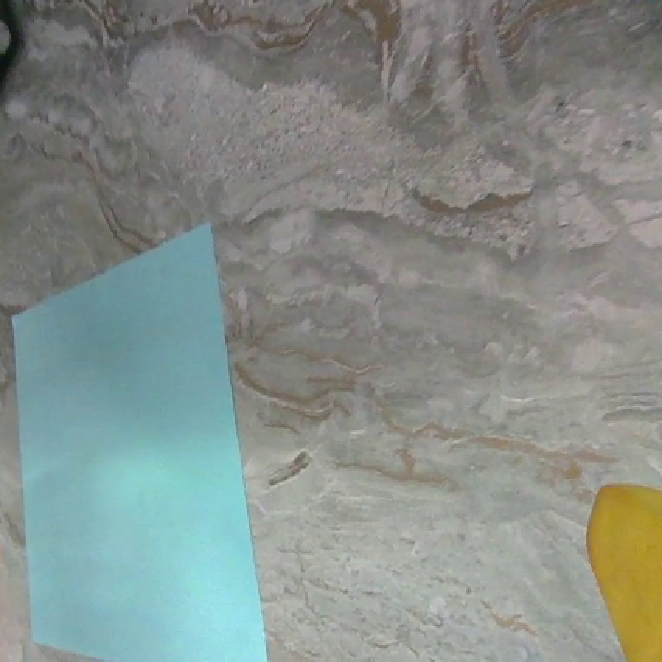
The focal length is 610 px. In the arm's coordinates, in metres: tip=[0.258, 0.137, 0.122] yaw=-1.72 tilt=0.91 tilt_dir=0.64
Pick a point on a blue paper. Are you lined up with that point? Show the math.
Blue paper: at (137, 521)
Going straight down, the gripper lands at: (549, 451)
Error right in the picture ≈ -0.199 m
Error up in the picture ≈ -0.046 m
Picture right, in the arm's axes = (cos(yaw), sin(yaw)) = (cos(-1.72), sin(-1.72)) = (-0.149, -0.989)
Picture up, in the arm's axes = (-sin(yaw), cos(yaw)) = (0.989, -0.149)
Move = error right · picture right + error up · picture up = -0.199 · (-0.149, -0.989) + (-0.046) · (0.989, -0.149) = (-0.016, 0.204) m
New position = tip + move = (0.258, 0.137) + (-0.016, 0.204) = (0.242, 0.341) m
Length of the move = √((-0.016)² + 0.204²) = 0.205 m
Lined up (within 0.02 m)? 0.205 ≥ 0.02, so no
